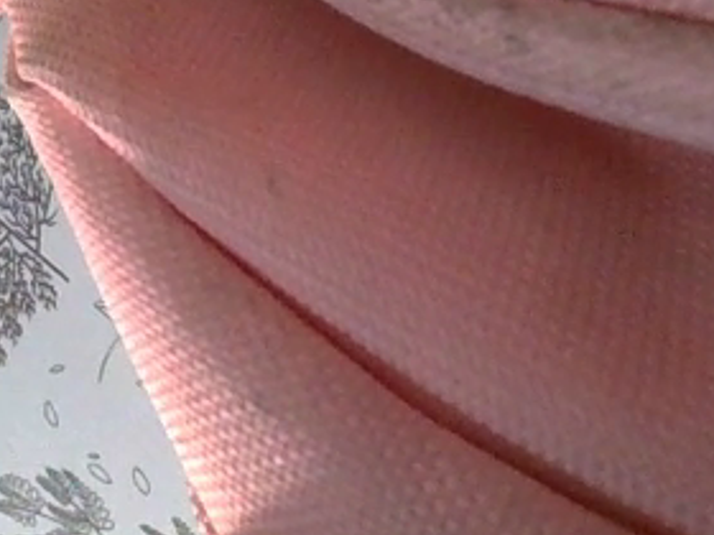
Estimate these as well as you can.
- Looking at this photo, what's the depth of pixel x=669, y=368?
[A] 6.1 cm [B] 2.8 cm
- [A]
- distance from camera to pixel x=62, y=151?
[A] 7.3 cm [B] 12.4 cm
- [A]
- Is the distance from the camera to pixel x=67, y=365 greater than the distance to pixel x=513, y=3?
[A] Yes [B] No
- [A]
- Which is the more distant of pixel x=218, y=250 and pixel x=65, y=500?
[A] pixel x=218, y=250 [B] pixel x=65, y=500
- [B]
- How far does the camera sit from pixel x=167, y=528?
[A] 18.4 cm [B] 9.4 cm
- [A]
